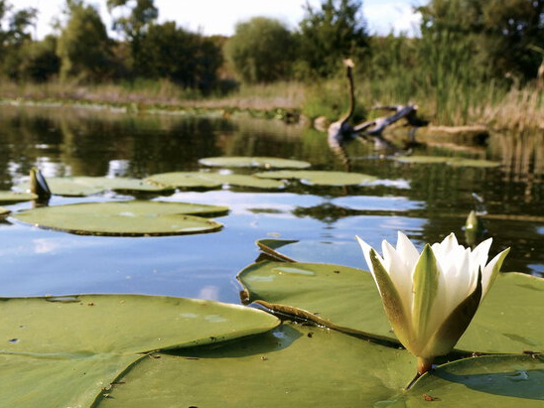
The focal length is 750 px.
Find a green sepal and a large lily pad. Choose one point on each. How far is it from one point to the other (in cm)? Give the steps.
Green sepal: at (424, 294), depth ≈ 35.8 cm
Large lily pad: at (364, 313), depth ≈ 47.0 cm
Gap across the image ≈ 2.3 cm
Depth gap = 47.0 - 35.8 = 11.2 cm
Distance = sqrt(gap across the image^2 + depth gap^2) = sqrt(2.3^2 + 11.2^2) = 11.4 cm
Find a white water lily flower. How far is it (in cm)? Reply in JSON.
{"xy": [432, 290], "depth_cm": 35.6}
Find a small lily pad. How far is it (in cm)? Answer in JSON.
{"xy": [126, 217], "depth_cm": 76.4}
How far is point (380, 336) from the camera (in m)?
0.435
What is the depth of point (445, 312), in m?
0.365
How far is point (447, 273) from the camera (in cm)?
36.0
